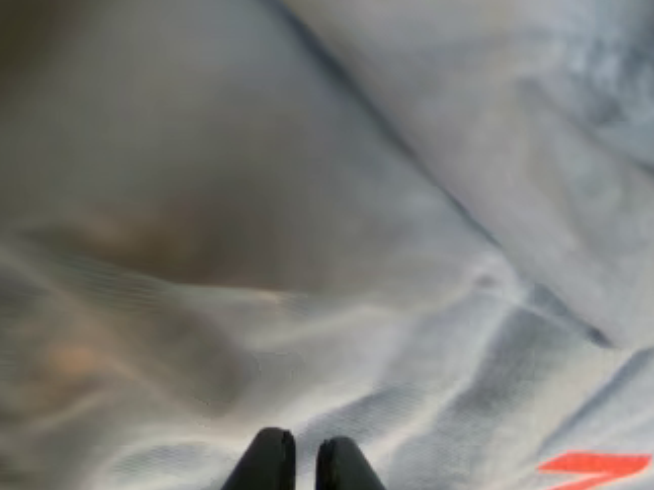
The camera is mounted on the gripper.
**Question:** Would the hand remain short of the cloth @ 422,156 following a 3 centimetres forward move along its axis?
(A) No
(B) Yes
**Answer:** (B)

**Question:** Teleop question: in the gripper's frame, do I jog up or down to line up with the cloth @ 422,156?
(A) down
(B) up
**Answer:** (B)

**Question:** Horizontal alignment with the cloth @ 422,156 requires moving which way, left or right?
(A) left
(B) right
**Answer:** (B)

